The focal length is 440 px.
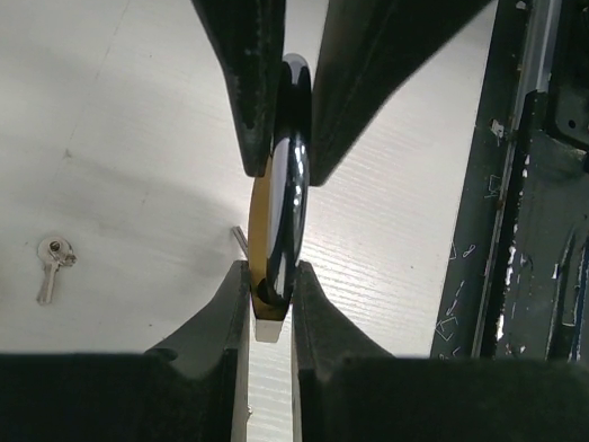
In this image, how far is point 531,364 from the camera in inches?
1.36

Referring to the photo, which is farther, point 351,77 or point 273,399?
point 273,399

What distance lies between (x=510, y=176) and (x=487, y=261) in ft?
0.212

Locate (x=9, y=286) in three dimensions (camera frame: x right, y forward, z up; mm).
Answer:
(-143, 215, -33)

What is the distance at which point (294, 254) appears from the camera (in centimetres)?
10.1

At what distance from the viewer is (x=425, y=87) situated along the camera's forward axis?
0.300 meters

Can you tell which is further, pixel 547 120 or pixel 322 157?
pixel 547 120

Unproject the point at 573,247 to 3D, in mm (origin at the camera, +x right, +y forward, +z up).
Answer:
(198, 313, -19)

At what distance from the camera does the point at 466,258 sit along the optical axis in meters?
0.310

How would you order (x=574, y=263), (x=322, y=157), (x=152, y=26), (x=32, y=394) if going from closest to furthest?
1. (x=32, y=394)
2. (x=322, y=157)
3. (x=152, y=26)
4. (x=574, y=263)

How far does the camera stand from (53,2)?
0.238 meters

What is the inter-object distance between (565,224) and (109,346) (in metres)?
0.309

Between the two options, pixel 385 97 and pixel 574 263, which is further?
pixel 574 263

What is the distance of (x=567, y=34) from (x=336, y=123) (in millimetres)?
340

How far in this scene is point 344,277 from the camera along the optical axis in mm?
265

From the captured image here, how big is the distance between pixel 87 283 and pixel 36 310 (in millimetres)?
27

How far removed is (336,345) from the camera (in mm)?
79

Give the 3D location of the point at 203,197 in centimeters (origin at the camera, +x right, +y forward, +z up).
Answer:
(-5.2, 24.7, 1.3)

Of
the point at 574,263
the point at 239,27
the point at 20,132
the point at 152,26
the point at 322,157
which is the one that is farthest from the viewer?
the point at 574,263

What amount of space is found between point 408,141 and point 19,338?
0.251 meters

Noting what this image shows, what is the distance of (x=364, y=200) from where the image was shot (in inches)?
10.84

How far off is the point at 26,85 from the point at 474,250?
0.300 metres

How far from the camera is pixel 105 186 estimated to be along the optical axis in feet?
0.767
